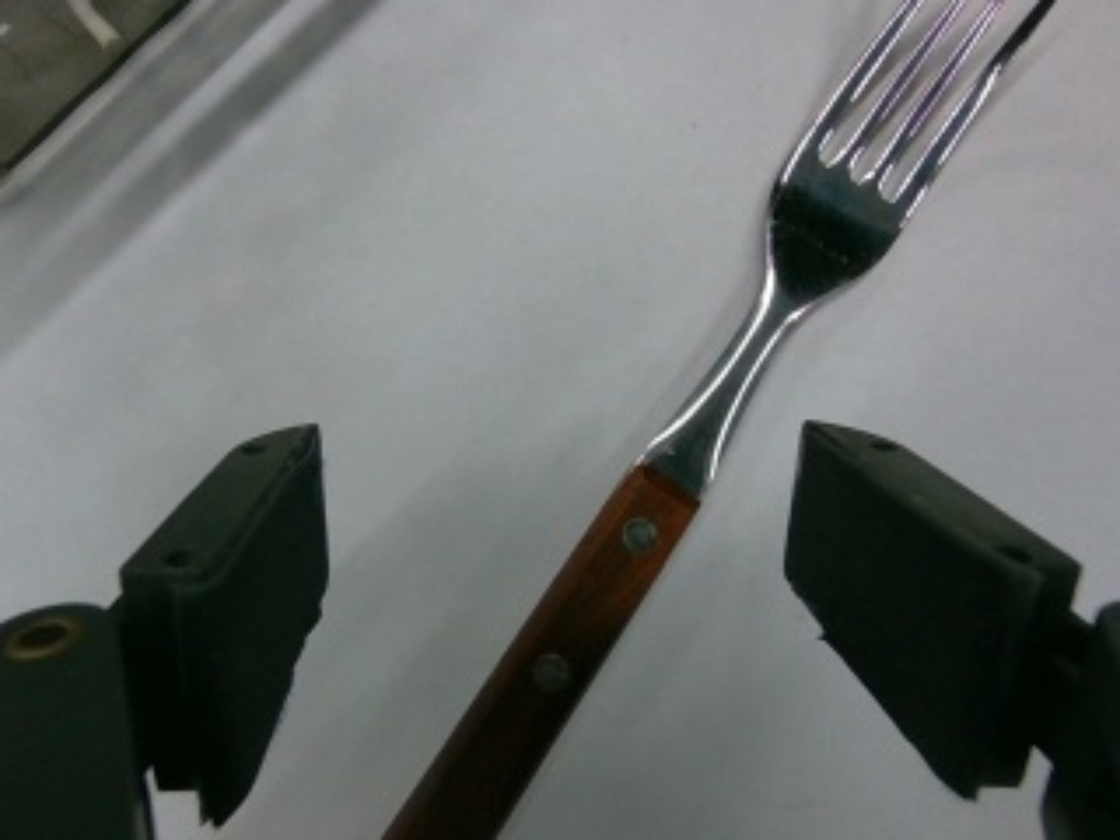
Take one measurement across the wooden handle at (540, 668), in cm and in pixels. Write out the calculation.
Actual size ≈ 1.4 cm
Endpoints: (511, 649), (581, 695)
Size in the image = √((581 − 511)² + (695 − 649)²) = 84 px
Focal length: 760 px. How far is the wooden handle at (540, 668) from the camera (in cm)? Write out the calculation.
Distance = focal length × actual size ÷ size in the image = 760 × 1.4 ÷ 84 = 12.7 cm
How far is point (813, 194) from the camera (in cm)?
13.7
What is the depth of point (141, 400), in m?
0.140
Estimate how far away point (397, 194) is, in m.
0.142
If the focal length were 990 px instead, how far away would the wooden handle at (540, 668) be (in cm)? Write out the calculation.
Distance = focal length × actual size ÷ size in the image = 990 × 1.4 ÷ 84 = 16.5 cm
